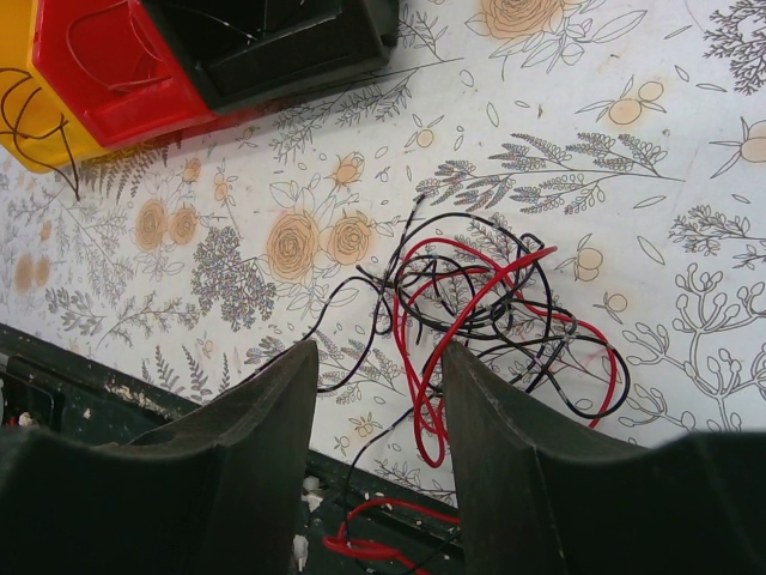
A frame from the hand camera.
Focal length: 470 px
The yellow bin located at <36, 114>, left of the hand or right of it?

left

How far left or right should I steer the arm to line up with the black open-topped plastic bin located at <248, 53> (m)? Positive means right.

-0.070

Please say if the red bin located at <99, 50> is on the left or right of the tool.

left

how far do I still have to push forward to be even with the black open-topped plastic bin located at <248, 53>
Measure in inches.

6.7

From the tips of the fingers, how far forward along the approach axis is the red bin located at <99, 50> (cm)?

25.9

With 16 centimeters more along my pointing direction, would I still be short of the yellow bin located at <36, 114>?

Yes.

